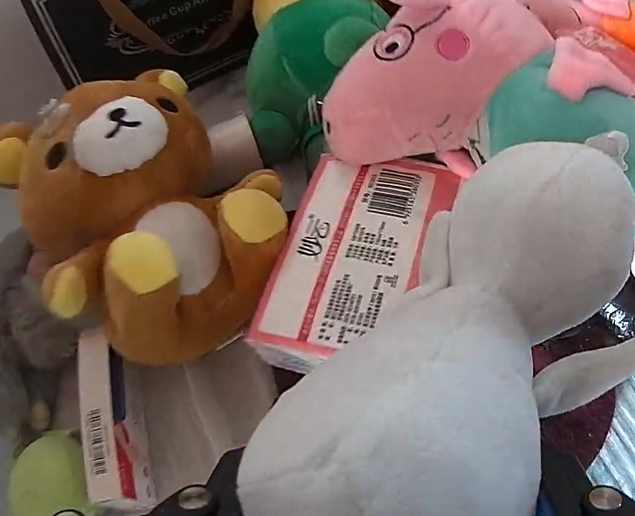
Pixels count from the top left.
In this picture, how far from the camera is the surface at [15, 297]? Answer in cm. Reply in plain English.
=> It's 24.7 centimetres away.
Depth to the grey plush toy at pixel [442, 379], please. Answer in cm. Reply in plain English. Don't guess: give 'NOT_FOUND' if it isn't shown.
=> Close to 7.8 centimetres.
How far away does the brown teddy bear at pixel [122, 209] sit from the point where this was shot? Answer in cm. Reply in plain English. Don't guess: give 'NOT_FOUND' if it isn't shown.
=> I'd estimate 21.5 centimetres.
